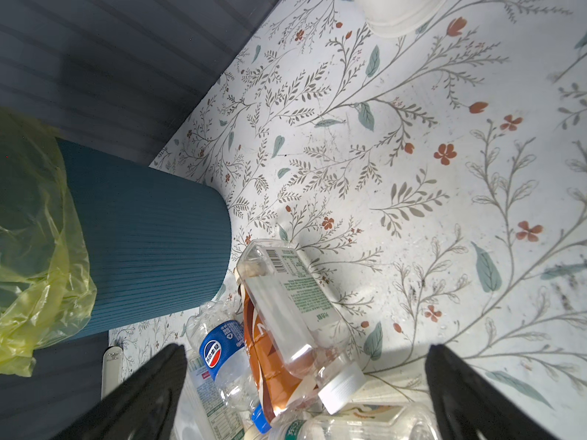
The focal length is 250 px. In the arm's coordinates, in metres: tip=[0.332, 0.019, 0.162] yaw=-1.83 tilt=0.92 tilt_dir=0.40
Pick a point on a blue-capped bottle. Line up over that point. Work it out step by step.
Blue-capped bottle: at (214, 333)
Spot straight below the gripper: (415, 310)
Offset right in the image ≈ -0.223 m
Offset up in the image ≈ -0.035 m
Image right, in the arm's axes = (cos(yaw), sin(yaw)) = (cos(-1.83), sin(-1.83)) = (-0.256, -0.967)
Image up, in the arm's axes = (-sin(yaw), cos(yaw)) = (0.967, -0.256)
Move = offset right · image right + offset up · image up = -0.223 · (-0.256, -0.967) + (-0.035) · (0.967, -0.256) = (0.023, 0.225) m
Target = tip + move = (0.332, 0.019) + (0.023, 0.225) = (0.355, 0.244) m
Distance to move = √(0.023² + 0.225²) = 0.226 m
Lined up before the move (within 0.02 m)? 0.226 ≥ 0.02, so no
